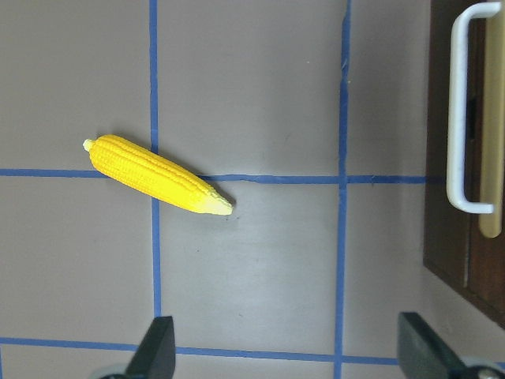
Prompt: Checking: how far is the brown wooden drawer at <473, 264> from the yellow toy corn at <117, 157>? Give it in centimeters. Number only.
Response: 38

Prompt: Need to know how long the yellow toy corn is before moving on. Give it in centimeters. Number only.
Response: 20

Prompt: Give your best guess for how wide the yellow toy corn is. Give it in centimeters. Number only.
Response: 5

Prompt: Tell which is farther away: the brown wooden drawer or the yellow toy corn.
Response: yellow toy corn

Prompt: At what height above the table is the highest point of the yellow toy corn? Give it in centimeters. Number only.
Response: 5

